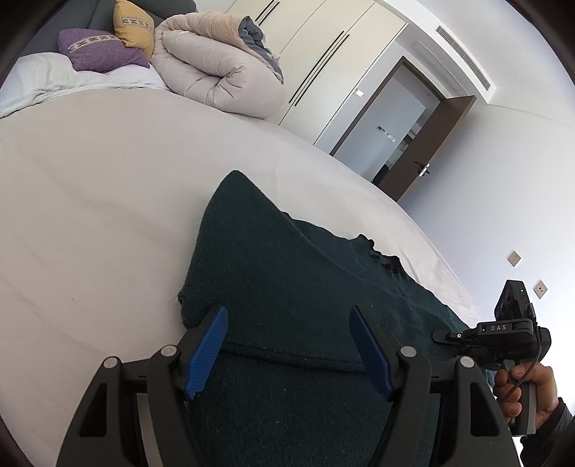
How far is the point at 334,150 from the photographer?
8.775 feet

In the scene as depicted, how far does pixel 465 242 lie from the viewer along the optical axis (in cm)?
135.2

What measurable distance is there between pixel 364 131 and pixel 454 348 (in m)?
3.84

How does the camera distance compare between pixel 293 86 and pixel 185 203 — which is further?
pixel 293 86

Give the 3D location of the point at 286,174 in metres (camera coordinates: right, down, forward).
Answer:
(0.001, -0.160, 0.467)

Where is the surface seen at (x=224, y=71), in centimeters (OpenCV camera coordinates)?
(-27.1, -76.6, 69.9)

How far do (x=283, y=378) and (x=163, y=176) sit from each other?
24.8 cm

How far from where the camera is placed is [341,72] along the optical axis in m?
1.74

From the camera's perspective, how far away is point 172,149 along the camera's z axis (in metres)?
0.30

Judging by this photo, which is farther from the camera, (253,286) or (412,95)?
(412,95)

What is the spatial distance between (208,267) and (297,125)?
2405mm

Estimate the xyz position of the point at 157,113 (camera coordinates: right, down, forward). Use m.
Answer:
(-0.320, -0.332, 0.398)

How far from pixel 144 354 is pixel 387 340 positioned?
0.12m

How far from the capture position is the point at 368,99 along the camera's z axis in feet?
7.42

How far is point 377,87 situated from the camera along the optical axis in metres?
2.16

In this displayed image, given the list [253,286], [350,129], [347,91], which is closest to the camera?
[253,286]

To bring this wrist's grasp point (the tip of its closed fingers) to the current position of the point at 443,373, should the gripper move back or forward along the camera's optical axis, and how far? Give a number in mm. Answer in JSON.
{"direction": "back", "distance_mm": 74}

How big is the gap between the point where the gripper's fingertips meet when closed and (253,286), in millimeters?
35

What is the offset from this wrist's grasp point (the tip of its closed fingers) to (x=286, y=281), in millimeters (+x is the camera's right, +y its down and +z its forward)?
(0, -7, 46)

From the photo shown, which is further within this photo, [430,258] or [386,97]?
[386,97]

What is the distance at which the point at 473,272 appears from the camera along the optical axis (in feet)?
3.90

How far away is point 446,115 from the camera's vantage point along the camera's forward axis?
1.75 metres

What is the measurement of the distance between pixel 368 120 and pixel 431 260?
11.279ft

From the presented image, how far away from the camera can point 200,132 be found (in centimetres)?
42.3

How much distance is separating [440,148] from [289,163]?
212.6 centimetres

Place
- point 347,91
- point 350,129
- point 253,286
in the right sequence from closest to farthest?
point 253,286 → point 347,91 → point 350,129

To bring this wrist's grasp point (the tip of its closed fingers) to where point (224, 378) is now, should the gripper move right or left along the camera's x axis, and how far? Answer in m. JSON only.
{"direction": "left", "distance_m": 0.035}
